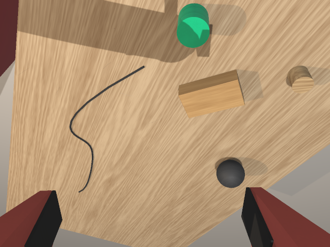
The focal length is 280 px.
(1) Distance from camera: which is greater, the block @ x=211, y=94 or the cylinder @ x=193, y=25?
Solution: the block
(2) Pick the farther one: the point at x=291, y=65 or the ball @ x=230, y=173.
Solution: the ball @ x=230, y=173
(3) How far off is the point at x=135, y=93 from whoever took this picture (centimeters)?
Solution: 47.3cm
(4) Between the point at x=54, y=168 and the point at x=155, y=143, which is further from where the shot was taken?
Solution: the point at x=54, y=168
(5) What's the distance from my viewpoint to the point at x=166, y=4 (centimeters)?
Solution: 36.4cm
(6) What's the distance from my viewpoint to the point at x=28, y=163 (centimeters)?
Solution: 64.5cm
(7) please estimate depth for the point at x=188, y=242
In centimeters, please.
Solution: 88.3cm
